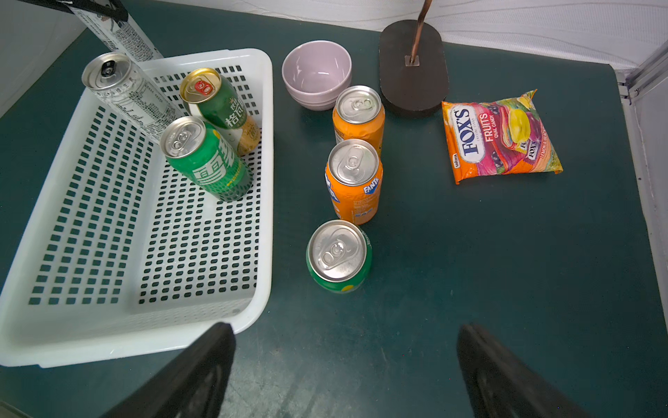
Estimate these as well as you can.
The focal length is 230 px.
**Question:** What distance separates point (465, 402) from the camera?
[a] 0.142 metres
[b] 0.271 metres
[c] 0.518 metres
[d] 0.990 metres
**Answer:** [b]

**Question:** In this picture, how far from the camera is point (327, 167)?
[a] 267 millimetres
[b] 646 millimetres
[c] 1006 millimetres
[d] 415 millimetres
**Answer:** [a]

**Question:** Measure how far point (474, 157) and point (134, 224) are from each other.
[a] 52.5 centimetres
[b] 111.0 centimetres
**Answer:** [a]

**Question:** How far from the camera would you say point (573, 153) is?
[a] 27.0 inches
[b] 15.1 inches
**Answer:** [b]

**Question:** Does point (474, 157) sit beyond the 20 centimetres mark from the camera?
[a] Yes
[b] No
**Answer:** [a]

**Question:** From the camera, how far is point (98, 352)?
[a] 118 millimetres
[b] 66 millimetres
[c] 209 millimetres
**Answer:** [c]

